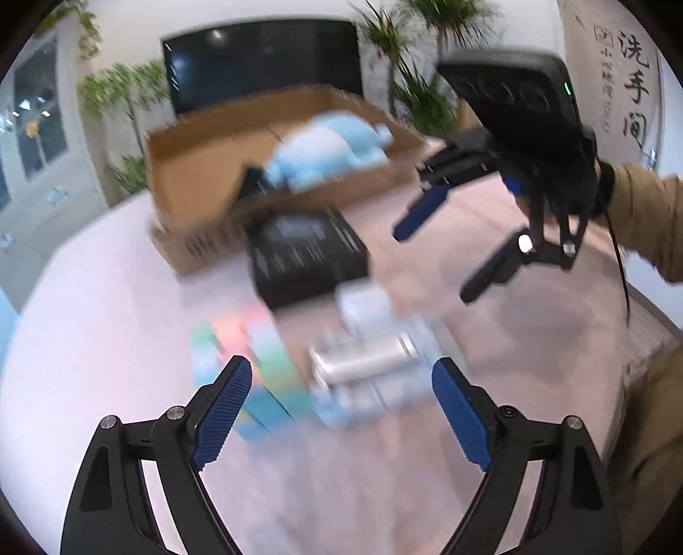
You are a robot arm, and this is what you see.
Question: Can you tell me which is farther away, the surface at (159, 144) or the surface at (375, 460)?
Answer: The farther one is the surface at (159, 144).

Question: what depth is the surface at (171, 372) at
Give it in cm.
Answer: About 23.6 cm from the camera.

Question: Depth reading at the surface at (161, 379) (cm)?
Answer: Roughly 22.9 cm from the viewpoint.

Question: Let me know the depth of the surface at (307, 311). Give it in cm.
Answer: Close to 28.4 cm.

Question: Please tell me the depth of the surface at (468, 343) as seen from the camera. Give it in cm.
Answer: I'd say 24.0 cm.

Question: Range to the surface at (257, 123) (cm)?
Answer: That's 45.0 cm.

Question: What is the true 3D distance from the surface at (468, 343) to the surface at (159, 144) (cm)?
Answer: ~58.6 cm

